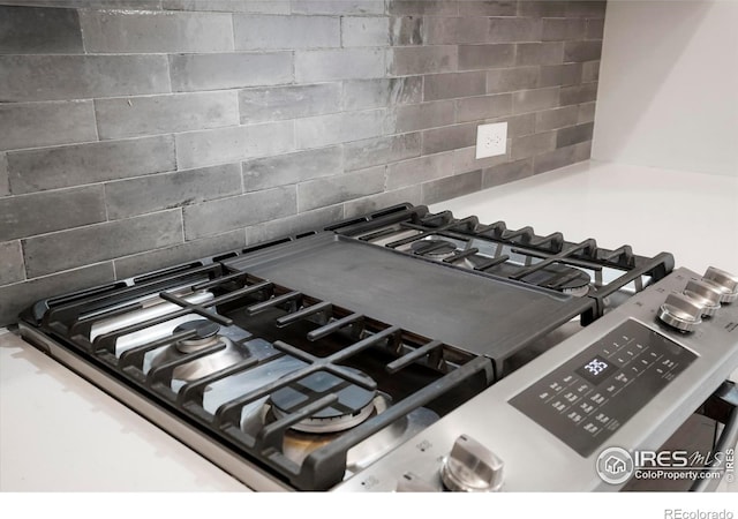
Camera-to-burner cap at pixel (332, 414) range (cm)? Answer in a sentence.
Seen from the camera, the burner cap at pixel (332, 414) lies at a depth of 94.9 cm.
I'm wondering how far the burner cap at pixel (332, 414) is from the oven control panel at pixel (604, 384). I need it in cm. Answer in a sentence.
Taking depth into account, the oven control panel at pixel (604, 384) and the burner cap at pixel (332, 414) are 27.0 cm apart.
closest to cam between the stainless steel griddle plate and the stove control knob at pixel (472, 467)? Answer in a sentence.
Looking at the stainless steel griddle plate and the stove control knob at pixel (472, 467), what sits nearer the lens is the stove control knob.
